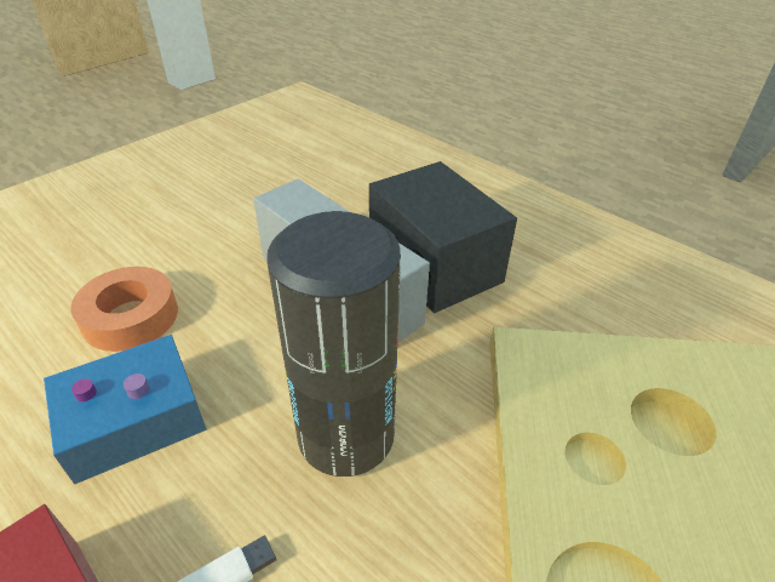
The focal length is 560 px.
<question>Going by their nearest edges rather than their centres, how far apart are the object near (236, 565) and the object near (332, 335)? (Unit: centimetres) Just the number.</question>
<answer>4.1</answer>
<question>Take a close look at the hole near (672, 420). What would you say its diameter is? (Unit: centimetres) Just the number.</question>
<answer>4.4</answer>
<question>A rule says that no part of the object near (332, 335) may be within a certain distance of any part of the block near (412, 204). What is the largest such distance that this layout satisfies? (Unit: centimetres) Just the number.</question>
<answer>8.5</answer>
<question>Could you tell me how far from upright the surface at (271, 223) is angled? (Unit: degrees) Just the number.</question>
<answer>0</answer>
